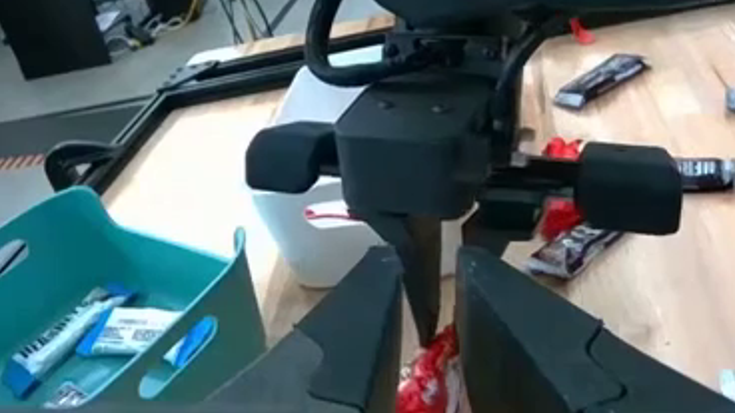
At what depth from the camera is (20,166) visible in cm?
307.7

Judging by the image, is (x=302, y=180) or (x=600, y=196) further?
(x=302, y=180)

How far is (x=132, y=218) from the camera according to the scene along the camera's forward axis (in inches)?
21.75

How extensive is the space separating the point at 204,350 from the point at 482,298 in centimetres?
25.2

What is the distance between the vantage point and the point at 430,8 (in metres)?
0.185

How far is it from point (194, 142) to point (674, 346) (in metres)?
0.484

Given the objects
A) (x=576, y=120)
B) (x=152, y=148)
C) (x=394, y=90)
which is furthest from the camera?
(x=152, y=148)

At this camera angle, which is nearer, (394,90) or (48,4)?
(394,90)

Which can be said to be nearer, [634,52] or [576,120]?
[576,120]

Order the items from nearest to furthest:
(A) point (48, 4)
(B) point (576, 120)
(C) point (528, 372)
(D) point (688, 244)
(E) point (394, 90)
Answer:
(C) point (528, 372) < (E) point (394, 90) < (D) point (688, 244) < (B) point (576, 120) < (A) point (48, 4)

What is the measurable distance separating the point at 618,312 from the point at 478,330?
27.1 centimetres

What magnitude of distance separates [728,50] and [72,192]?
20.19 inches

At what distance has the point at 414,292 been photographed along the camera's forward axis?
11.55 inches

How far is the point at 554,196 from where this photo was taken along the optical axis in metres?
0.269

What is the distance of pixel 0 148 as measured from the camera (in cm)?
335.4

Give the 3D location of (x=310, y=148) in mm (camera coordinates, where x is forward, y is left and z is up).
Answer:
(291, 26, 26)

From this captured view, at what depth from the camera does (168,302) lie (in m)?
0.433

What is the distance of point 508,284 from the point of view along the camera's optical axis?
0.294 ft

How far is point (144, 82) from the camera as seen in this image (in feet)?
11.872

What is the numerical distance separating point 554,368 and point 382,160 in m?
0.149

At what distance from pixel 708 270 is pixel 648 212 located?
0.414ft

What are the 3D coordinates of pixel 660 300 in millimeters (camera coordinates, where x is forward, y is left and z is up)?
(333, -149, -48)

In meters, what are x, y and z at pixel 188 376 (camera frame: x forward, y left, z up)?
(0.310, 0.084, -0.079)
